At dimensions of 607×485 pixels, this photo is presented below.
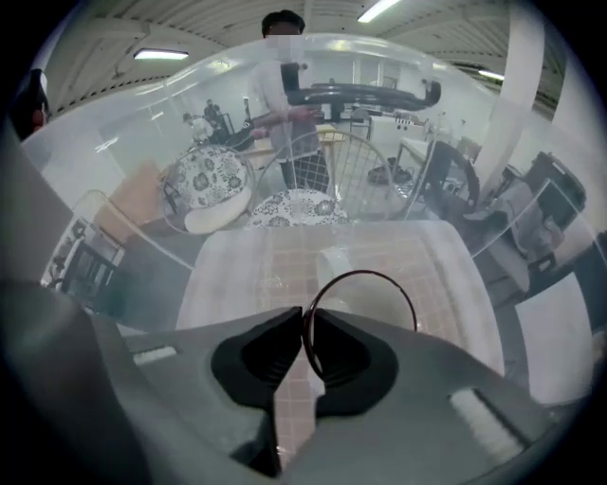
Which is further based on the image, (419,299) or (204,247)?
(204,247)

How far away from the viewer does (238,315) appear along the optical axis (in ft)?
0.714

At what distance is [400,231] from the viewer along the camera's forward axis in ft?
0.932

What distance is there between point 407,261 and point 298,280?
0.213 meters

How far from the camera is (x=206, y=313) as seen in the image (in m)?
0.218

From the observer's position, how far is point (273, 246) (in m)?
0.294

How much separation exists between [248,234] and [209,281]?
0.441ft

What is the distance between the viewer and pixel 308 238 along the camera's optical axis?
0.298 m

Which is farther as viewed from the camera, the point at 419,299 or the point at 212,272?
the point at 212,272

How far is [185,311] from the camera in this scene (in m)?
0.216

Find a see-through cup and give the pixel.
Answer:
(379, 303)

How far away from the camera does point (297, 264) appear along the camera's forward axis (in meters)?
0.267

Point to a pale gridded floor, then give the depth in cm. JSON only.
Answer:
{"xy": [285, 265], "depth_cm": 26.8}

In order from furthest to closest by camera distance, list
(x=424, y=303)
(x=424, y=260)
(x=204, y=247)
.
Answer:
(x=204, y=247) → (x=424, y=260) → (x=424, y=303)

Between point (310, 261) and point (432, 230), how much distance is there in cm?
29.8

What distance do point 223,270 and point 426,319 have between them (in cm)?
39.0

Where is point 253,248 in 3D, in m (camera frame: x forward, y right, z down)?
(0.294, -0.114, 0.023)

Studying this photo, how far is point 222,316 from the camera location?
216 millimetres

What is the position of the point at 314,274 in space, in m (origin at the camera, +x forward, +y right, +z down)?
(0.253, 0.013, 0.066)
